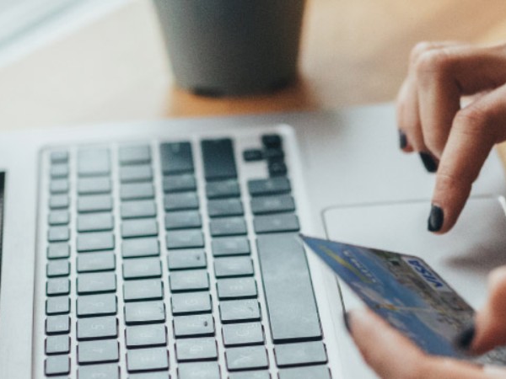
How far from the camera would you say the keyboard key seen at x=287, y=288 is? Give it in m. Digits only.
0.605
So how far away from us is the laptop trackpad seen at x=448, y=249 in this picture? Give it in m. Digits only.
0.640
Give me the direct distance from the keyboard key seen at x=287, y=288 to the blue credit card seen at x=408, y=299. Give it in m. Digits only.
0.074
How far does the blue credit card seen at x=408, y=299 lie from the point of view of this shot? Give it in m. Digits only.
0.547
